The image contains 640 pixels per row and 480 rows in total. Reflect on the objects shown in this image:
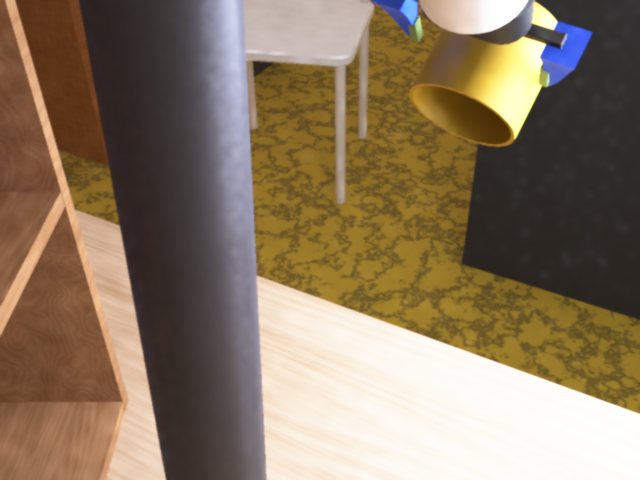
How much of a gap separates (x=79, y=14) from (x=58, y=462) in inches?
64.97

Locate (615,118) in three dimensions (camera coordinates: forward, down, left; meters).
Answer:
(1.466, -0.248, -0.603)

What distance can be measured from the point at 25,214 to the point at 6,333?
0.174 meters

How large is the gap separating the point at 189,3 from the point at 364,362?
597 mm

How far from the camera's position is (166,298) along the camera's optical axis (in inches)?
10.81

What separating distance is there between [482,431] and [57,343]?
0.411 meters

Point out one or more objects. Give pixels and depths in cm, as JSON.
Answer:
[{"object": "mug", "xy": [481, 80], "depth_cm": 50.3}]

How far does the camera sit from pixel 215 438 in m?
0.322

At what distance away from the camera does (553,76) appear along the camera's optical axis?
50.1cm

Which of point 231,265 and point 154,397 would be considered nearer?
point 231,265

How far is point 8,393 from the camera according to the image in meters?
0.709

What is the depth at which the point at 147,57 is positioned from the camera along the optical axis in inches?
8.61

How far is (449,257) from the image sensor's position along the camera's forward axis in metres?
1.910

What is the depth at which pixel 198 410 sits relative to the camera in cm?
31.0

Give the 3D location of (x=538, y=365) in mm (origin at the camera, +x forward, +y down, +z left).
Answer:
(1608, 281, -489)

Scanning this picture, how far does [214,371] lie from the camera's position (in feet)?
0.980

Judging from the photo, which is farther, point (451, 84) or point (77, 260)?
point (77, 260)

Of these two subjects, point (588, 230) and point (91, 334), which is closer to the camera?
point (91, 334)
